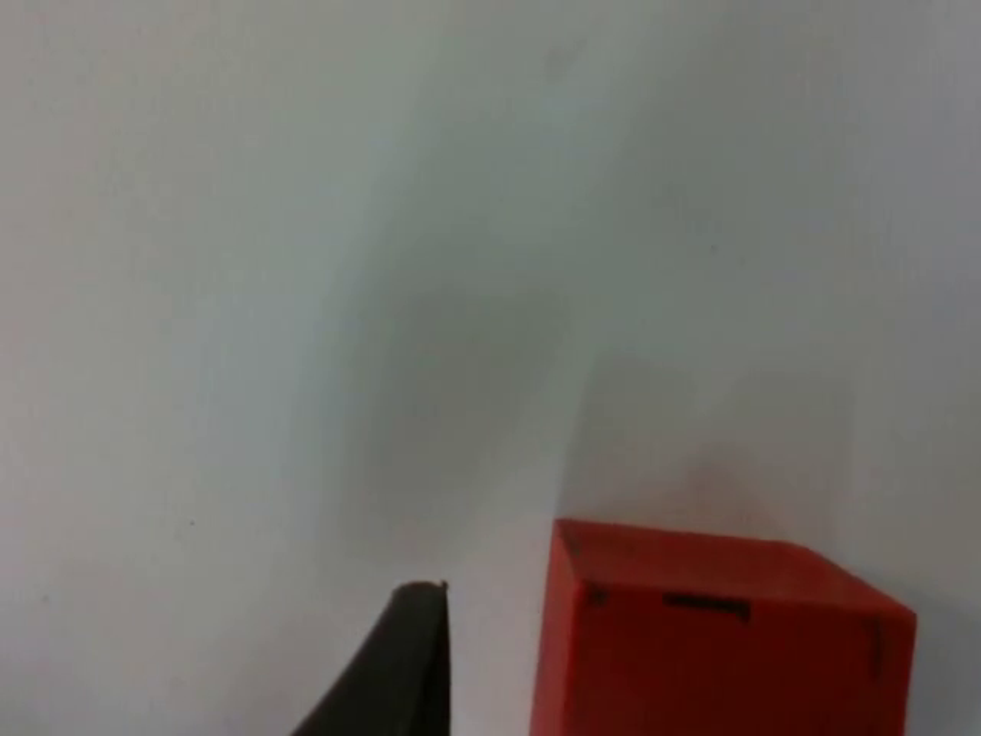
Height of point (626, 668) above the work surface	5.0cm
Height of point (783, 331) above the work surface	0.0cm
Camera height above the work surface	18.9cm
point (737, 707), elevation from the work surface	5.0cm
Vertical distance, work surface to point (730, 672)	5.1cm
